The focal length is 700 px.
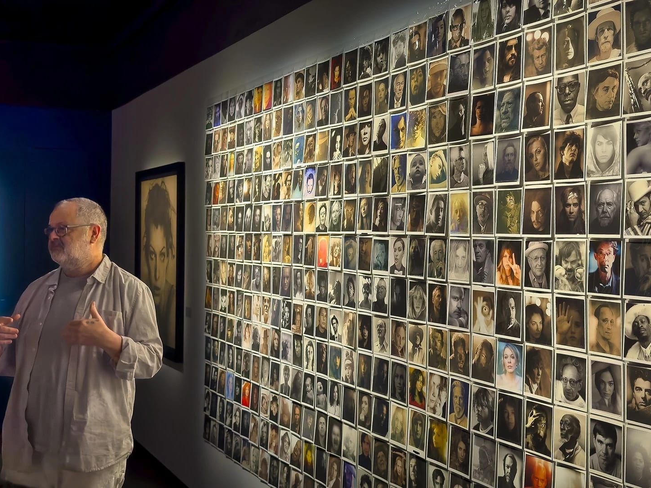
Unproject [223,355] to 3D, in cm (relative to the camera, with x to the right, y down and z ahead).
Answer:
(-68, 75, 473)

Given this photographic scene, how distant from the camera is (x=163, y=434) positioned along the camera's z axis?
5.97 meters

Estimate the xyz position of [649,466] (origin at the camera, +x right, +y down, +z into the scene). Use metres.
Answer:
(0.87, 0.60, 1.84)

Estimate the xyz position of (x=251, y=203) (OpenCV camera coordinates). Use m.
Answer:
(-0.45, -0.25, 4.35)

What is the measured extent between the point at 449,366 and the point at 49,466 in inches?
70.3

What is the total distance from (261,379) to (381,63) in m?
2.04

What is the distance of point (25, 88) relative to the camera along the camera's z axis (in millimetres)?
7437

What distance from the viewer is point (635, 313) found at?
1.88 m

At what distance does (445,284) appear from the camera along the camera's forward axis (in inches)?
103

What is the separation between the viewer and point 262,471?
4.12 metres

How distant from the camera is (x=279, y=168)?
3995 millimetres

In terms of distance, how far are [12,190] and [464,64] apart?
6133 mm

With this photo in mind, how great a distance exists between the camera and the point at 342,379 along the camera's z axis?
331 cm

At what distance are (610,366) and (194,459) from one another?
397 cm

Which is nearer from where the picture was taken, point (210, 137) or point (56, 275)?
point (56, 275)

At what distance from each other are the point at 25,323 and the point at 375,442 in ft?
5.36

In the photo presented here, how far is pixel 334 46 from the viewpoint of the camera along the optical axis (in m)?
3.47

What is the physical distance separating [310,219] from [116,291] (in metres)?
1.02

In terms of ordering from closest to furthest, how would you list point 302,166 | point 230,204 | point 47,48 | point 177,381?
point 302,166 < point 230,204 < point 177,381 < point 47,48

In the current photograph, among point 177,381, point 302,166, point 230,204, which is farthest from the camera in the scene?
point 177,381

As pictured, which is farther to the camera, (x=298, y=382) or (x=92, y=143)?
(x=92, y=143)

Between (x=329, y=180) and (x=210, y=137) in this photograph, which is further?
(x=210, y=137)

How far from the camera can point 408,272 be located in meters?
2.83
